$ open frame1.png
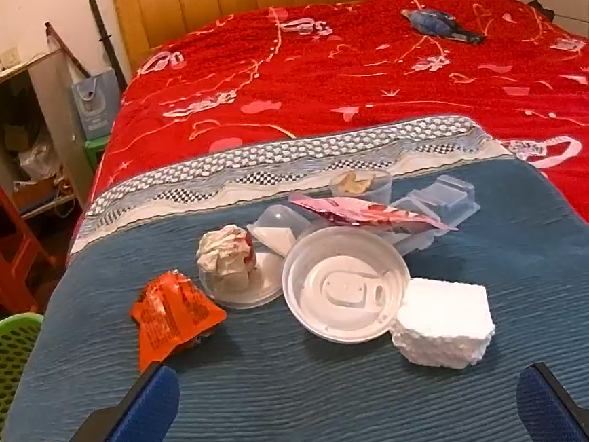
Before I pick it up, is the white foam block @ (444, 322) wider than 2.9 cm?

yes

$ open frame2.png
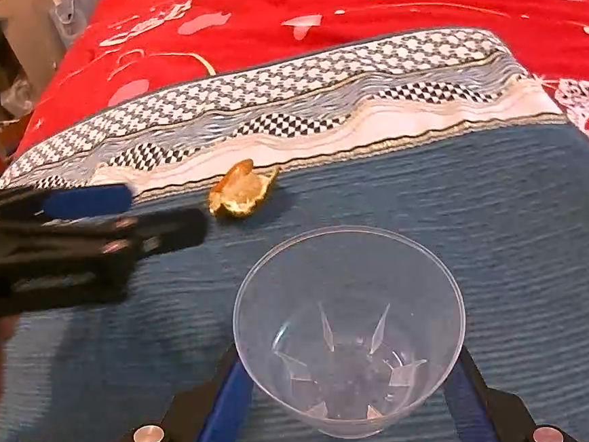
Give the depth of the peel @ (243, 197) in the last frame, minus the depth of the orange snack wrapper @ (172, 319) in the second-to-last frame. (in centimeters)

-6.6 cm

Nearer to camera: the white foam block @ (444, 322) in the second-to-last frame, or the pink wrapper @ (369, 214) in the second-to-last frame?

the white foam block

